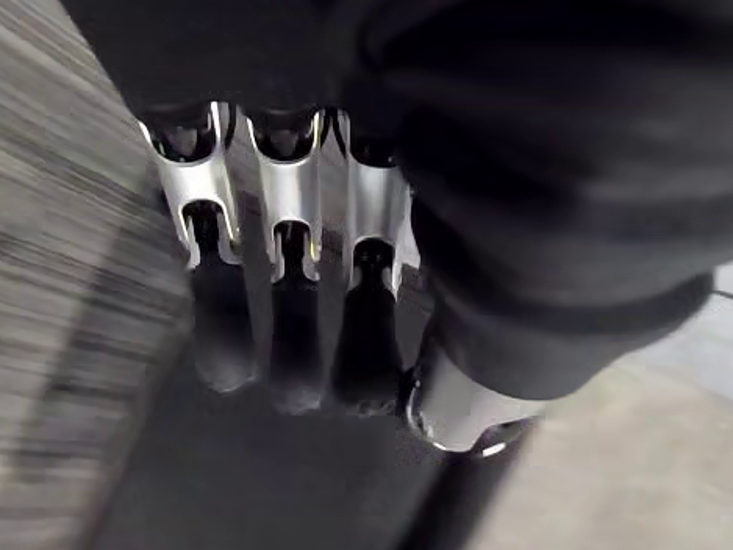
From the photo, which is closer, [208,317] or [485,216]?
[485,216]

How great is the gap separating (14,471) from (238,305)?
2.478ft

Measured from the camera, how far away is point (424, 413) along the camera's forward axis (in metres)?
0.103

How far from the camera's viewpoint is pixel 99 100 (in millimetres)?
573

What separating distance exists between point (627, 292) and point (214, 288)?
9.6 cm

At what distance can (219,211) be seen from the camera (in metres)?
0.121

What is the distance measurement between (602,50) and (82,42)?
2.127ft

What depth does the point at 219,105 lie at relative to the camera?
9.3cm

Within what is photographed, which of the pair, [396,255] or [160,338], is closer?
[396,255]

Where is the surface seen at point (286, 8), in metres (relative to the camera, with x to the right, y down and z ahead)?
(-0.011, -0.035, 0.065)

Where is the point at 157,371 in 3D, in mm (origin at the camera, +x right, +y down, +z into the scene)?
(-336, 156, 745)

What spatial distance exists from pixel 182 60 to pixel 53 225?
2.044ft

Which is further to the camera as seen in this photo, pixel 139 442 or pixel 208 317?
pixel 139 442

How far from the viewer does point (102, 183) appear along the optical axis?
606 millimetres

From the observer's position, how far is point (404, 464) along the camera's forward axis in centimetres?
35.0

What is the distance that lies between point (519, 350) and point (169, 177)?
0.285 feet

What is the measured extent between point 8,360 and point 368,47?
0.724 meters

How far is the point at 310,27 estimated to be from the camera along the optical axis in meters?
0.067

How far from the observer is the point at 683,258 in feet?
0.202

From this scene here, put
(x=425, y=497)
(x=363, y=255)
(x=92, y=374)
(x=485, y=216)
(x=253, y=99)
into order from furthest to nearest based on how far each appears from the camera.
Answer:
(x=92, y=374) → (x=425, y=497) → (x=363, y=255) → (x=253, y=99) → (x=485, y=216)

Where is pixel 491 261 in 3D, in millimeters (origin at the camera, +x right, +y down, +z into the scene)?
(17, -2, 67)

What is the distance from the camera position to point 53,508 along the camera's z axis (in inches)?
27.87

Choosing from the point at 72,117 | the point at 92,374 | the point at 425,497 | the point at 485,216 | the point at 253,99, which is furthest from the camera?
the point at 92,374
